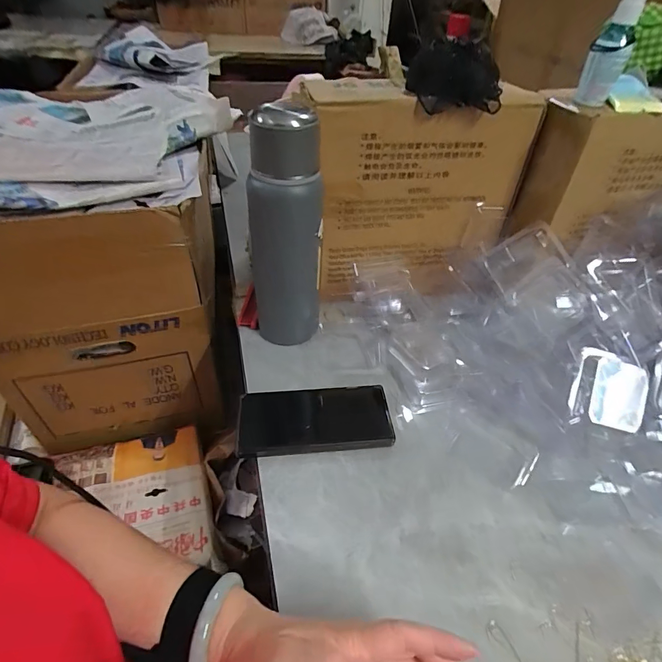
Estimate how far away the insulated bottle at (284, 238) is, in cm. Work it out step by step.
Edge pixels: (286, 99), (284, 346)
True size ≈ 28.5 cm
Size in pixels = √((286 - 284)² + (346 - 99)²) = 247 px
Focal length ≈ 400 px
Depth = focal length × true size / size in pixels = 400 × 28.5 / 247 = 46.2 cm
